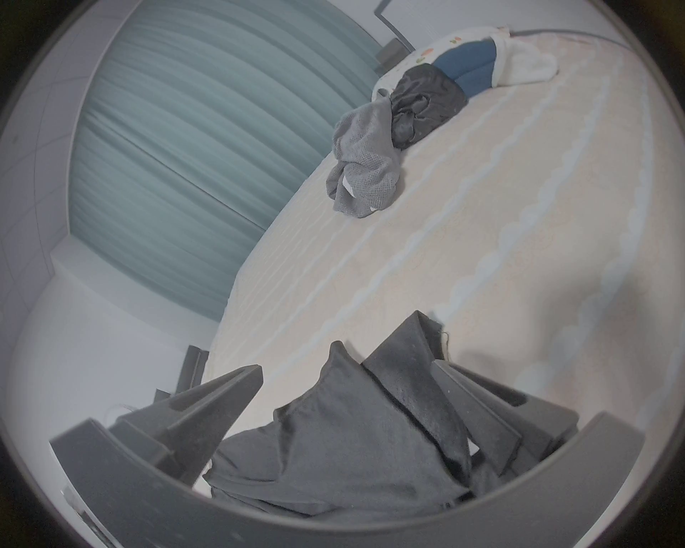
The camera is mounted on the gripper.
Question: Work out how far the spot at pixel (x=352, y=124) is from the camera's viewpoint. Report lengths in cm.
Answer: That's 25.4 cm.

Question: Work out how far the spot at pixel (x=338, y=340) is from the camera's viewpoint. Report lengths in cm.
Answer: That's 19.5 cm.

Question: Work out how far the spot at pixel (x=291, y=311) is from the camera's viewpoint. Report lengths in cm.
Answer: That's 32.1 cm.

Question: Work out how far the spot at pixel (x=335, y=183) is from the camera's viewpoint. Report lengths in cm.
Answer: That's 38.0 cm.

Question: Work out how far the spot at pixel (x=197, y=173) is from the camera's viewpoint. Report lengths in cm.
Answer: That's 111.2 cm.

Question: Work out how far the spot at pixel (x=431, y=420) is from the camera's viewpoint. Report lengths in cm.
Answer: That's 9.5 cm.

